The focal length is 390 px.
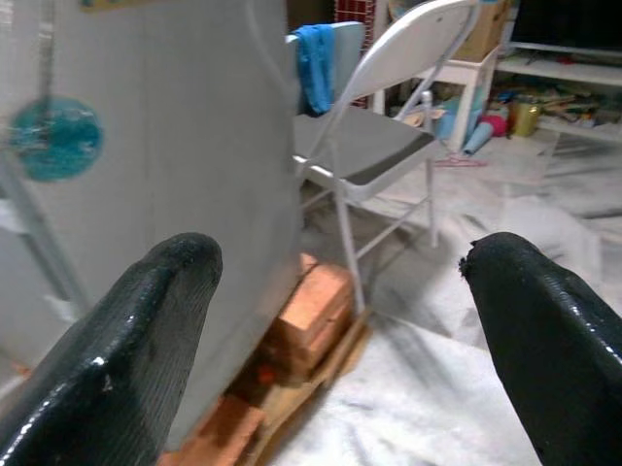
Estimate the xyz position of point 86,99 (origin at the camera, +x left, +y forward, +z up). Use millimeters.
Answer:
(188, 330, 110)

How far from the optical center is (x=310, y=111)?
112.3 centimetres

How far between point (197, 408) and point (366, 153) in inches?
25.63

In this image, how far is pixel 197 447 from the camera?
2.418ft

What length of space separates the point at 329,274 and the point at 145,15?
2.168 feet

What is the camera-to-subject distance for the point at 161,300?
2.66 inches

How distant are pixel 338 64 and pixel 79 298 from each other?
989 millimetres

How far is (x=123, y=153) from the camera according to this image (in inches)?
14.81

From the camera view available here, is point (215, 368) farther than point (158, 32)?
Yes

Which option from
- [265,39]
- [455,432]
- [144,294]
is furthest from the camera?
[455,432]

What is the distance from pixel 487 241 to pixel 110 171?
35.8 cm

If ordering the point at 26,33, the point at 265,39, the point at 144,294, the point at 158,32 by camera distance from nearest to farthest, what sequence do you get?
1. the point at 144,294
2. the point at 26,33
3. the point at 158,32
4. the point at 265,39

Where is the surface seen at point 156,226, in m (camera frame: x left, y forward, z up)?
(0.169, 0.436, 0.004)

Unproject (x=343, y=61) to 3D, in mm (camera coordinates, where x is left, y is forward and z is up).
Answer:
(-96, 1155, 496)

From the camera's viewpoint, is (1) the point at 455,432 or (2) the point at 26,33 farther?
(1) the point at 455,432

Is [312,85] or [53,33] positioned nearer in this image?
[53,33]

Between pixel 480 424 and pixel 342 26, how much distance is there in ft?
3.43

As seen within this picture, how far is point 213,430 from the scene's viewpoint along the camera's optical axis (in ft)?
2.49

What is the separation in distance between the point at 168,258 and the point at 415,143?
998 mm

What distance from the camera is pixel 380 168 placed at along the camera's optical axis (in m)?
0.91

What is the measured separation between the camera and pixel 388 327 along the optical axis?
1.03 metres

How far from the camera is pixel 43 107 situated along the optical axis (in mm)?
300

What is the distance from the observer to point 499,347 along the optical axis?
0.305 ft
